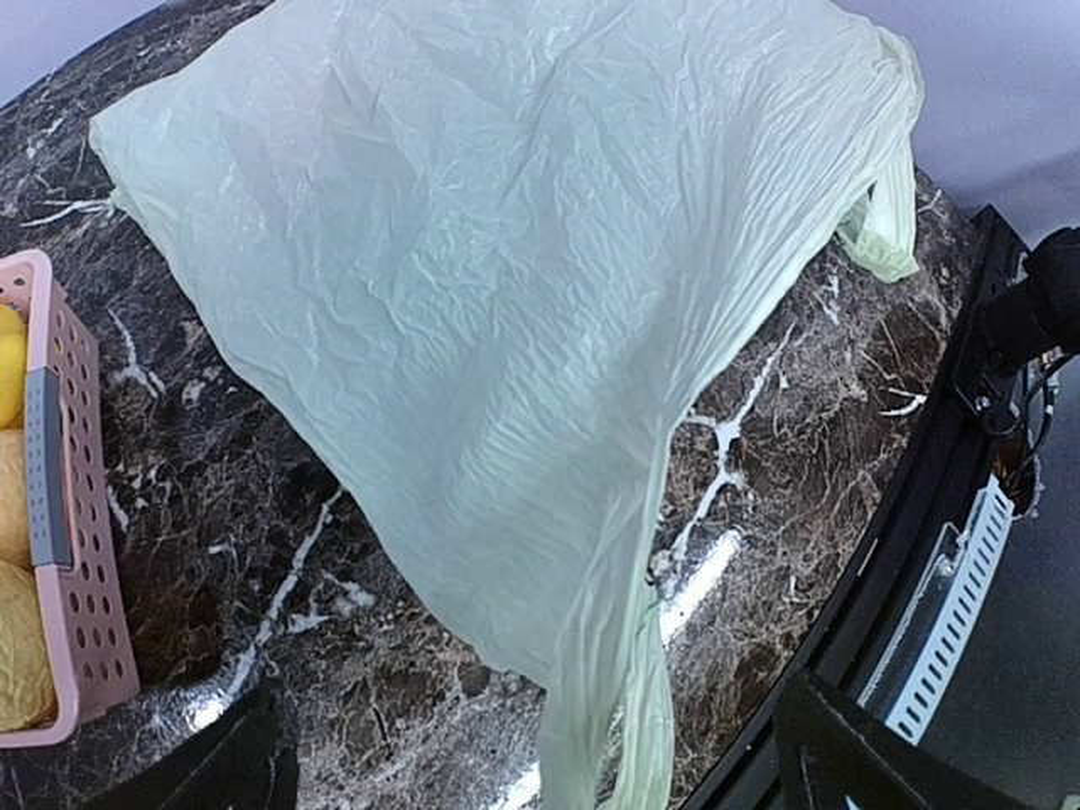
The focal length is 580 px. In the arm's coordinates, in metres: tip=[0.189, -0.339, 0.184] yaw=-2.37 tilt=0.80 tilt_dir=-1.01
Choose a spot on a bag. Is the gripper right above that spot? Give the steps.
Bag: pixel (478, 232)
Going straight down, the gripper lands at: (462, 656)
Error right in the image ~ -0.011 m, after correcting for the viewing angle (in raw pixels, the point is right of the landing spot)
Error up in the image ~ 0.108 m
Image right, in the arm's axes = (cos(yaw), sin(yaw)) = (cos(-2.37), sin(-2.37)) = (-0.717, -0.697)
Image up, in the arm's axes = (-sin(yaw), cos(yaw)) = (0.697, -0.717)
Move = error right * image right + error up * image up = -0.011 * (-0.717, -0.697) + 0.108 * (0.697, -0.717) = (0.083, -0.070) m
Target = tip + move = (0.189, -0.339) + (0.083, -0.070) = (0.272, -0.409) m
Length of the move = sqrt(0.083**2 + (-0.070)**2) = 0.109 m
Lined up (within 0.02 m)? 0.109 >= 0.02, so no
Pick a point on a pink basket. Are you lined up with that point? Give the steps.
Pink basket: pixel (88, 640)
Going straight down, the gripper lands at: (462, 656)
Error right in the image ~ -0.162 m
Error up in the image ~ -0.006 m, after correcting for the viewing angle (in raw pixels, the point is above the landing spot)
Image right, in the arm's axes = (cos(yaw), sin(yaw)) = (cos(-2.37), sin(-2.37)) = (-0.717, -0.697)
Image up, in the arm's axes = (-sin(yaw), cos(yaw)) = (0.697, -0.717)
Move = error right * image right + error up * image up = -0.162 * (-0.717, -0.697) + (-0.006) * (0.697, -0.717) = (0.112, 0.117) m
Target = tip + move = (0.189, -0.339) + (0.112, 0.117) = (0.301, -0.222) m
Length of the move = sqrt(0.112**2 + 0.117**2) = 0.162 m
Lined up (within 0.02 m)? 0.162 >= 0.02, so no
